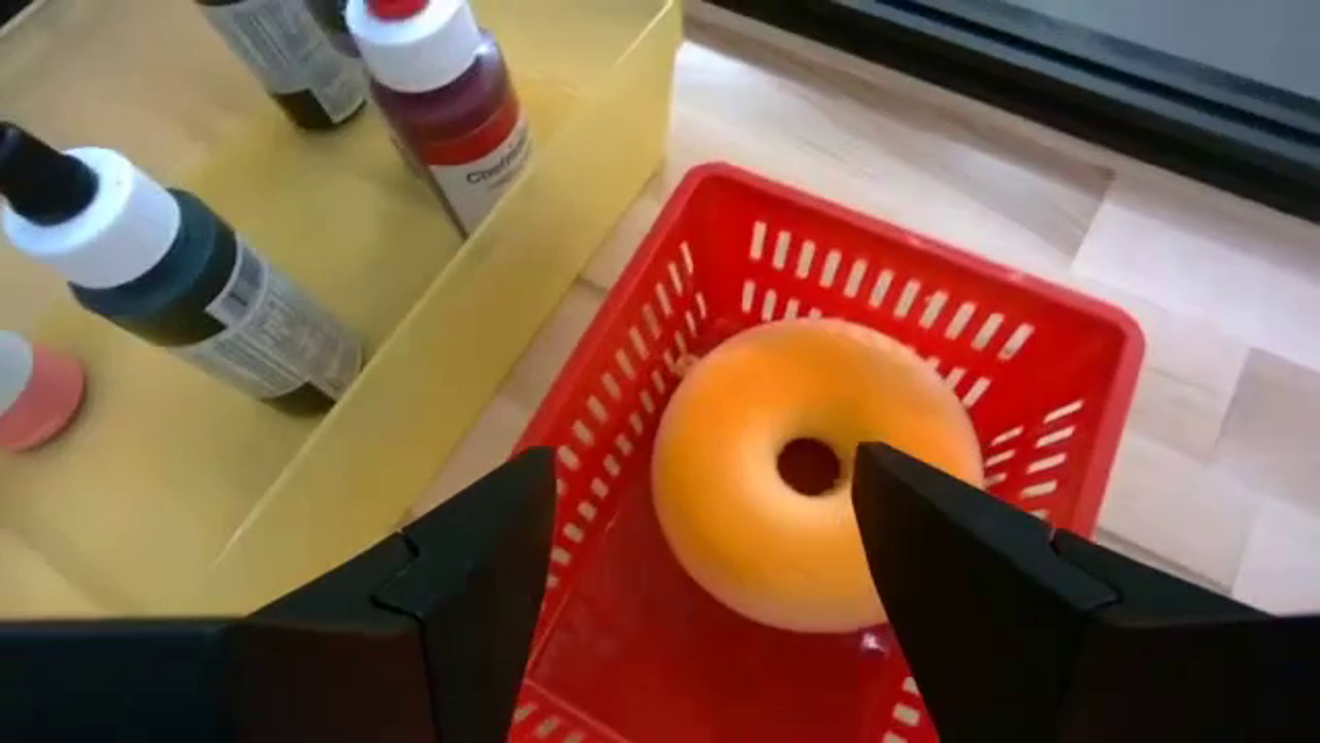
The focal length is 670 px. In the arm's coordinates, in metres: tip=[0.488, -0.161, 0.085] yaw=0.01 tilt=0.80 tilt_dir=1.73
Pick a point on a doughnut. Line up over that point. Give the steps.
Doughnut: pixel (817, 494)
Going straight down, the gripper lands at: (741, 543)
Gap right in the picture: about 0.020 m
Gap up in the picture: about 0.015 m
Picture right, in the arm's axes = (cos(yaw), sin(yaw)) = (cos(0.01), sin(0.01)) = (1.000, 0.010)
Picture up, in the arm's axes = (-sin(yaw), cos(yaw)) = (-0.010, 1.000)
Move = gap right * picture right + gap up * picture up = 0.020 * (1.000, 0.010) + 0.015 * (-0.010, 1.000) = (0.020, 0.015) m
Goal = tip + move = (0.488, -0.161) + (0.020, 0.015) = (0.508, -0.146) m
Distance to move = sqrt(0.020^2 + 0.015^2) = 0.025 m
Already lined up (within 0.02 m)? 0.025 >= 0.02, so no
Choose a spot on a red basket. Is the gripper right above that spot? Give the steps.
Red basket: pixel (1032, 444)
Going straight down, the gripper lands at: (741, 543)
Gap right in the picture: about 0.072 m
Gap up in the picture: about 0.022 m
Picture right, in the arm's axes = (cos(yaw), sin(yaw)) = (cos(0.01), sin(0.01)) = (1.000, 0.010)
Picture up, in the arm's axes = (-sin(yaw), cos(yaw)) = (-0.010, 1.000)
Move = gap right * picture right + gap up * picture up = 0.072 * (1.000, 0.010) + 0.022 * (-0.010, 1.000) = (0.072, 0.023) m
Goal = tip + move = (0.488, -0.161) + (0.072, 0.023) = (0.560, -0.138) m
Distance to move = sqrt(0.072^2 + 0.023^2) = 0.076 m
Lined up (within 0.02 m)? 0.076 >= 0.02, so no
